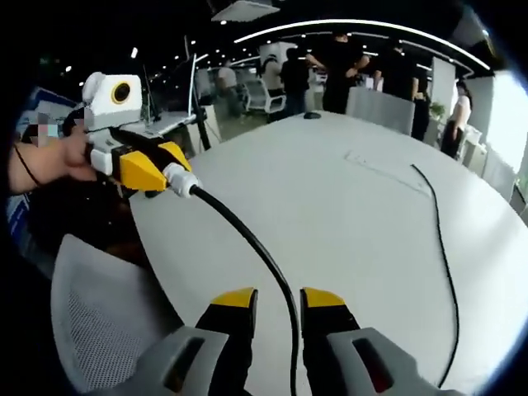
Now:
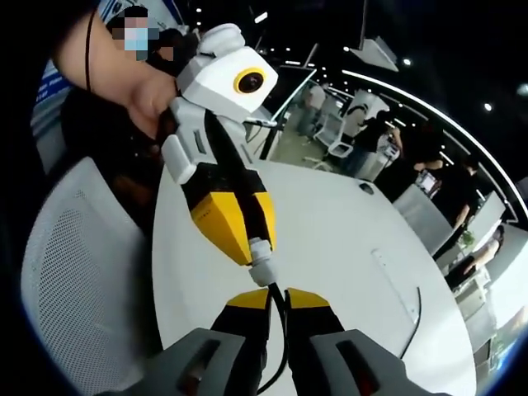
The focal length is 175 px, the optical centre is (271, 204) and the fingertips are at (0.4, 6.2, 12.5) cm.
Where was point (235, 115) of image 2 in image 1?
[129, 118]
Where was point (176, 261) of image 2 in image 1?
[174, 264]
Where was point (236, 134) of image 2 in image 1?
[137, 128]
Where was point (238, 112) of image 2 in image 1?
[129, 115]
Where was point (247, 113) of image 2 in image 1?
[137, 113]
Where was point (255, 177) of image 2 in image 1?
[157, 139]
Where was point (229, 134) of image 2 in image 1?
[132, 130]
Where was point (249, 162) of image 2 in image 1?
[152, 135]
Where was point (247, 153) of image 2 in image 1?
[148, 133]
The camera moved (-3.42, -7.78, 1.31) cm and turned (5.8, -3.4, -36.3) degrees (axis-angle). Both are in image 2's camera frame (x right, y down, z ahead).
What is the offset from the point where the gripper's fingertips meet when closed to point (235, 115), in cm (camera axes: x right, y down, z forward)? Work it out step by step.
In image 1: (129, 118)
Lens distortion: too large to triangulate
Depth ~ 13.8 cm
Right of the camera ~ -3.2 cm
Down from the camera ~ -8.0 cm
Offset = (right, down, depth) - fingertips = (-3.2, -8.0, 13.8) - (0.4, 6.2, 12.5) = (-3.6, -14.2, 1.3) cm
Would closing now pinch that exact spot? no
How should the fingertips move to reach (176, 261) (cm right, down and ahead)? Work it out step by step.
In image 1: (174, 264)
Lens distortion: too large to triangulate
Depth ~ 25.4 cm
Right of the camera ~ -16.1 cm
Down from the camera ~ 9.5 cm
Offset = (right, down, depth) - fingertips = (-16.1, 9.5, 25.4) - (0.4, 6.2, 12.5) = (-16.5, 3.3, 12.9) cm
Would closing now pinch that exact spot? no
